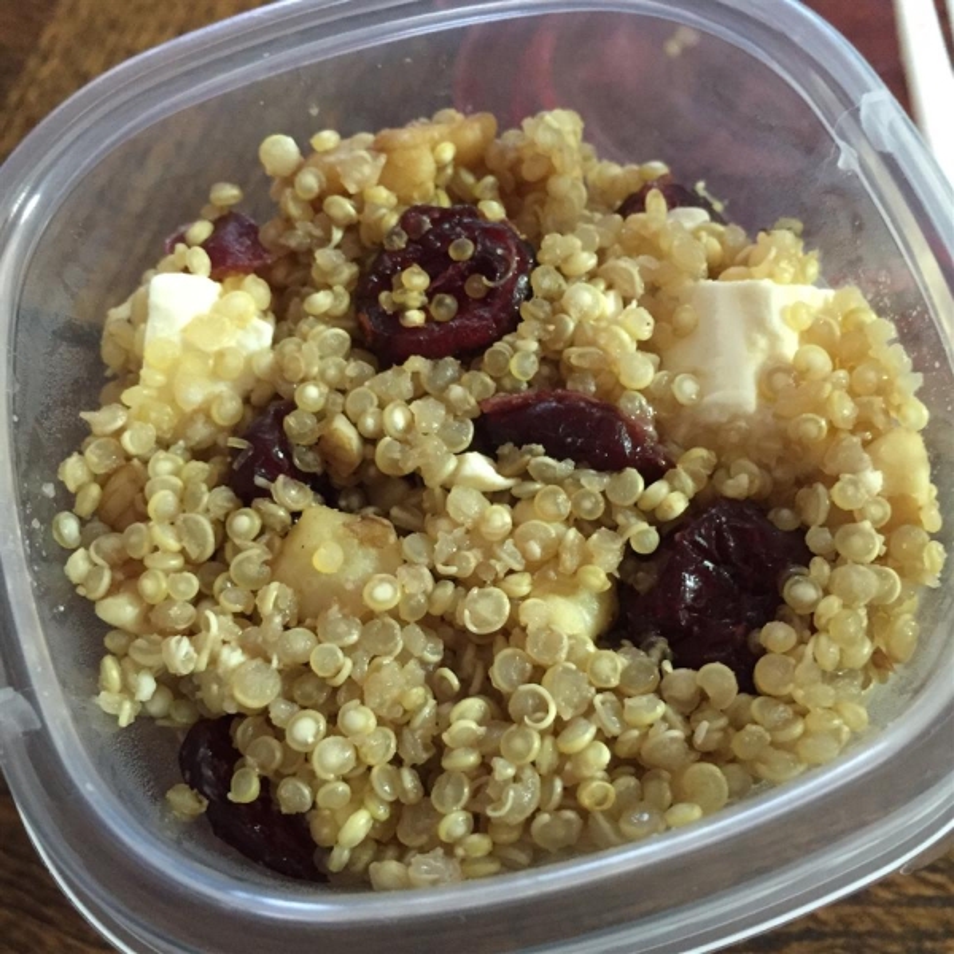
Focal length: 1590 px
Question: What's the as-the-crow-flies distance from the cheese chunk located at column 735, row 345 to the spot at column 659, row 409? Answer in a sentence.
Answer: I'd say 0.008 meters.

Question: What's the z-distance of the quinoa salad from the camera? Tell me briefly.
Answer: About 0.118 meters from the camera.

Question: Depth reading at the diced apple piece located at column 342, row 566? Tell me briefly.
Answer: 0.115 meters.

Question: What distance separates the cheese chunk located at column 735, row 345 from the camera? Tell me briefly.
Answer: About 0.121 meters.

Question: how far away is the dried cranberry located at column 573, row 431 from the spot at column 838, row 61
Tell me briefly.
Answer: ~0.039 meters

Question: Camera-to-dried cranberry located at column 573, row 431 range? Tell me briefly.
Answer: Roughly 0.120 meters from the viewpoint.

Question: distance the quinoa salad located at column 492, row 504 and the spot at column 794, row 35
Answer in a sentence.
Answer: The distance is about 0.048 meters.

